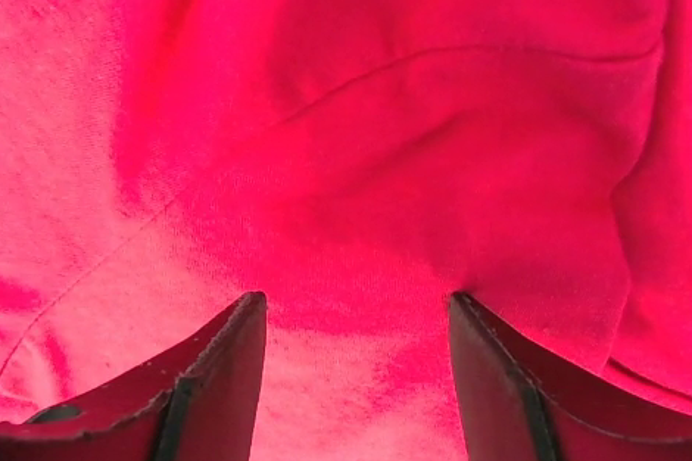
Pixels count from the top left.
Distance the end effector must still advance to draw even with the red cloth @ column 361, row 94?
2.4 cm.

